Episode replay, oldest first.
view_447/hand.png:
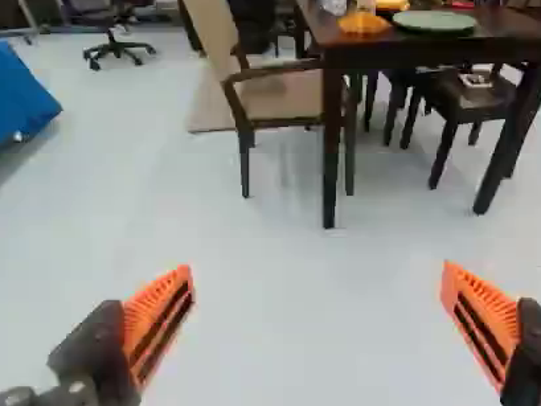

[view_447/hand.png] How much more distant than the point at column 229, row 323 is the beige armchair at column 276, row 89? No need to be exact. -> The additional distance from the camera to the beige armchair at column 276, row 89, beyond the point at column 229, row 323, is 22 centimetres.
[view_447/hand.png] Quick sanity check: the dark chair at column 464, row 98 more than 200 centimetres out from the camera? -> nope
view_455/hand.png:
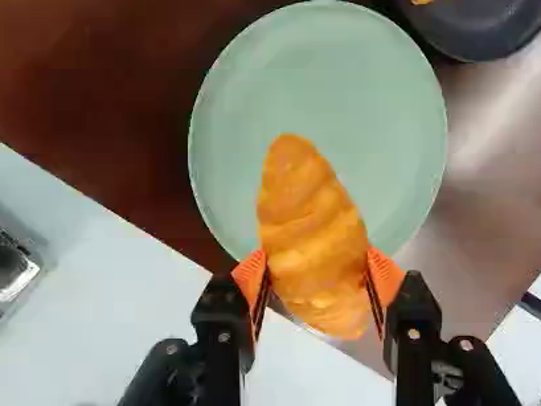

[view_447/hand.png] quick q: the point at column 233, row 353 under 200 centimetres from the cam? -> yep
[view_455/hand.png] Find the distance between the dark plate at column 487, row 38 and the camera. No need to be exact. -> The depth of the dark plate at column 487, row 38 is 30 centimetres.
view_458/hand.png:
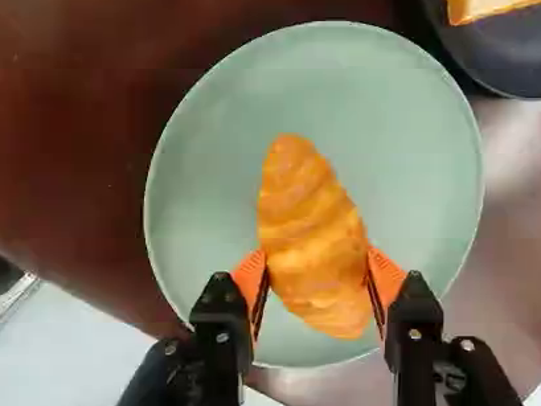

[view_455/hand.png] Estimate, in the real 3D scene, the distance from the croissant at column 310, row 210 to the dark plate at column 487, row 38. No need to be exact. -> The distance of the croissant at column 310, row 210 from the dark plate at column 487, row 38 is about 30 centimetres.
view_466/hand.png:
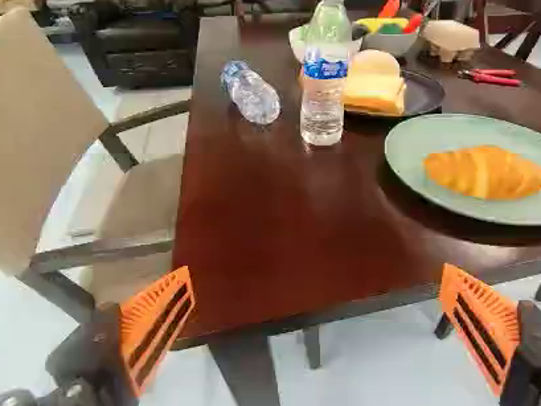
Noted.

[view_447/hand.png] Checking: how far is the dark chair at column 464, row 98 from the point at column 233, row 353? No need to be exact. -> The distance of the dark chair at column 464, row 98 from the point at column 233, row 353 is about 125 centimetres.
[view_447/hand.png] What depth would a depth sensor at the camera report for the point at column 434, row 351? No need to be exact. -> Along the camera's viewing axis, the point at column 434, row 351 is 89 centimetres out.
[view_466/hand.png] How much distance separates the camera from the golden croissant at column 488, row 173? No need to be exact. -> Seen from the camera, the golden croissant at column 488, row 173 lies at a depth of 33 centimetres.
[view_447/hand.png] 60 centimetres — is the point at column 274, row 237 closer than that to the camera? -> nope
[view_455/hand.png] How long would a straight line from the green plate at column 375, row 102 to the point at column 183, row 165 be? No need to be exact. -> The 3D distance between the green plate at column 375, row 102 and the point at column 183, row 165 comes to 19 centimetres.
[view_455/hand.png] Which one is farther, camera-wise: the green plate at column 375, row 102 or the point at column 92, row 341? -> For the green plate at column 375, row 102 versus the point at column 92, row 341, the deeper object is the point at column 92, row 341.
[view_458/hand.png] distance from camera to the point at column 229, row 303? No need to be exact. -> The distance from the camera to the point at column 229, row 303 is 13 centimetres.
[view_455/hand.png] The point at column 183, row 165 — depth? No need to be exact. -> The distance between the lens and the point at column 183, row 165 is 28 centimetres.
